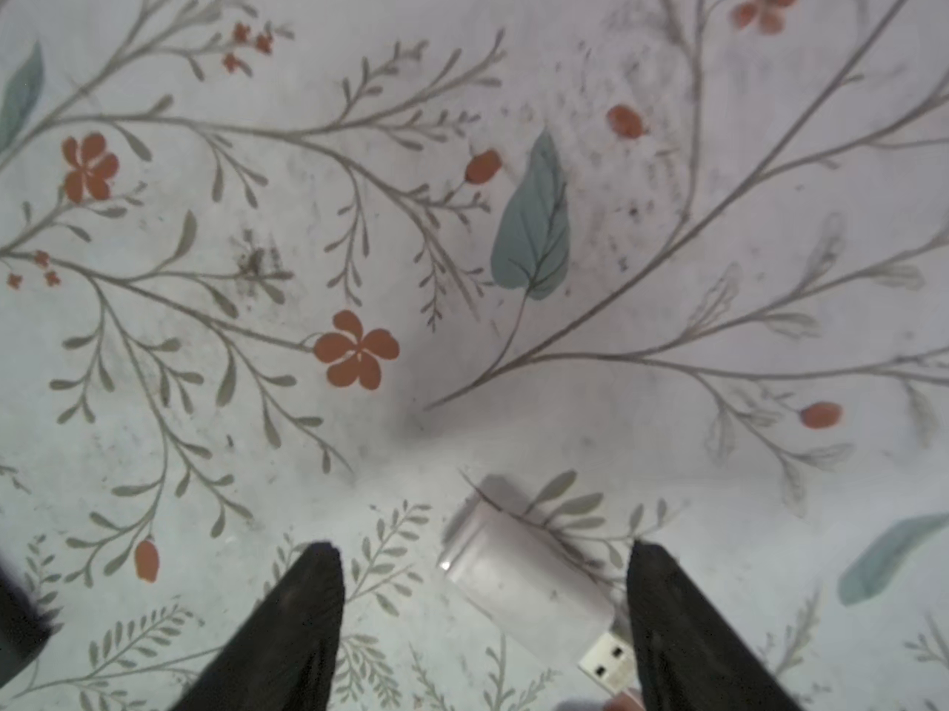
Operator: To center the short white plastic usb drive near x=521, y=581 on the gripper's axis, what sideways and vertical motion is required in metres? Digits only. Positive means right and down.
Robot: (0.008, 0.023)
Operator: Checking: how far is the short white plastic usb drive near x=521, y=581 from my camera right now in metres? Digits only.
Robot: 0.119
